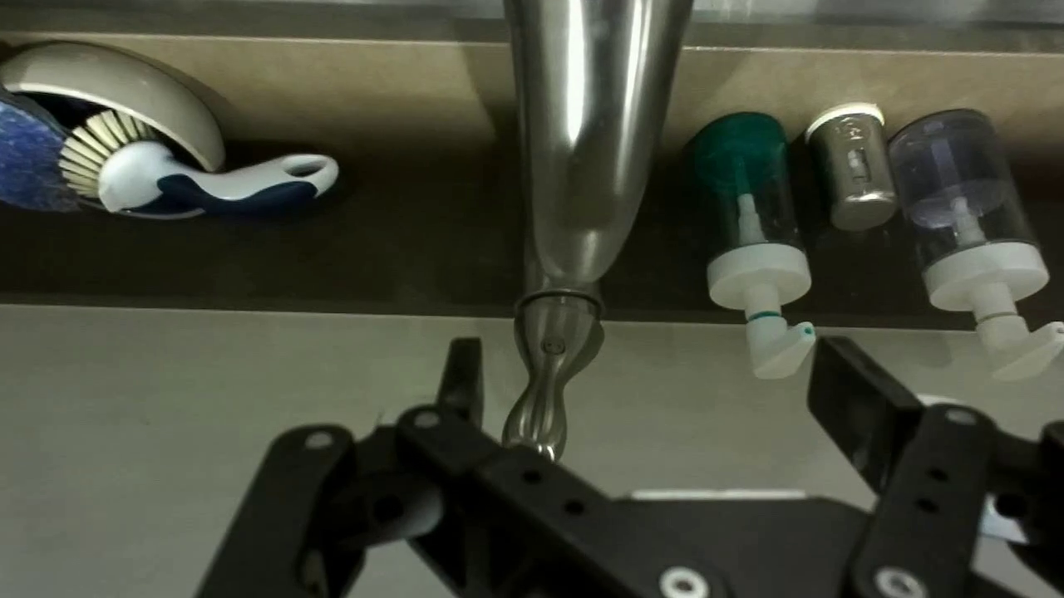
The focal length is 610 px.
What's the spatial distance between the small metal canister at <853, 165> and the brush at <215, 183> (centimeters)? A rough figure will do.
40 centimeters.
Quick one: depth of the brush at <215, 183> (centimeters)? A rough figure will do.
39 centimeters.
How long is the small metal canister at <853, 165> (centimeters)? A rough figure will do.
8 centimeters.
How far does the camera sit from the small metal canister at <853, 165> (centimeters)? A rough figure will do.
37 centimeters.
